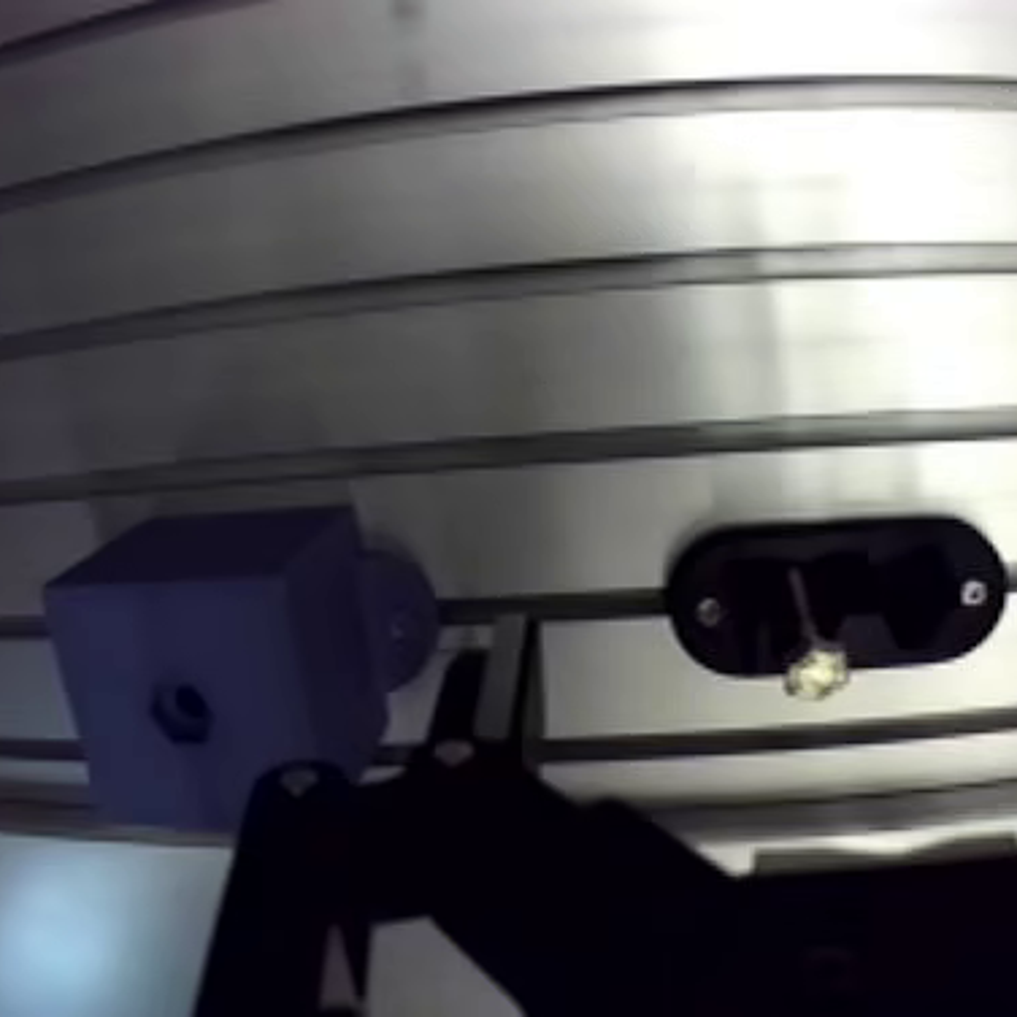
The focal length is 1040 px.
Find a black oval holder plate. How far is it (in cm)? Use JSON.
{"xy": [902, 577], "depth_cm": 29.3}
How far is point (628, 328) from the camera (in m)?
0.297
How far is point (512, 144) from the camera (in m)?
0.284
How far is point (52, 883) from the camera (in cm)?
34.8
